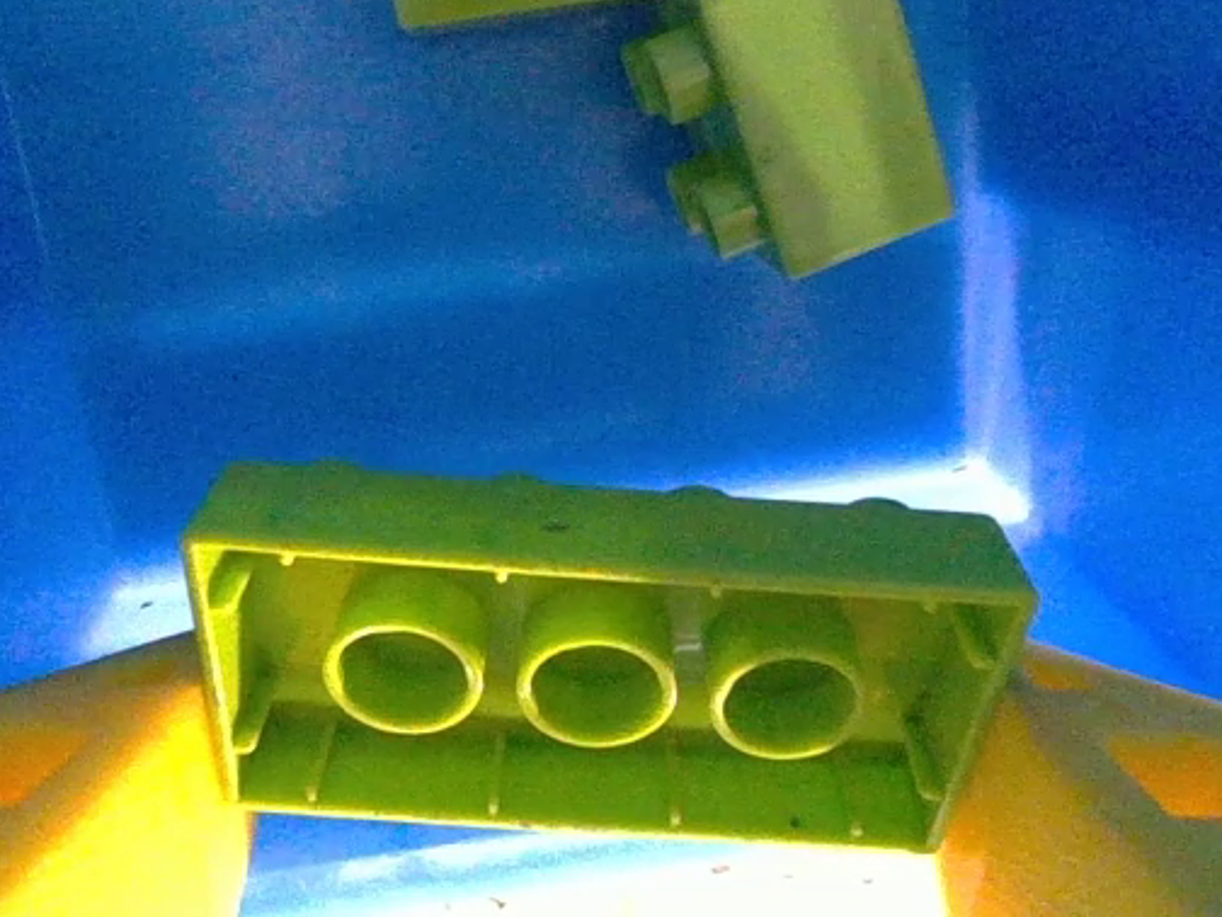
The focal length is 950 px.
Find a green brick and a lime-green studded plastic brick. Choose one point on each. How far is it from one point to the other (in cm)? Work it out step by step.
Green brick: at (784, 61), depth ≈ 9.4 cm
Lime-green studded plastic brick: at (520, 651), depth ≈ 8.3 cm
Gap across the image ≈ 6.1 cm
Depth gap = 9.4 - 8.3 = 1.1 cm
Distance = sqrt(gap across the image^2 + depth gap^2) = sqrt(6.1^2 + 1.1^2) = 6.2 cm
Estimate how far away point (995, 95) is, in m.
0.125
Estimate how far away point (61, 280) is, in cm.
12.1
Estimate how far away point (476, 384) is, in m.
0.132
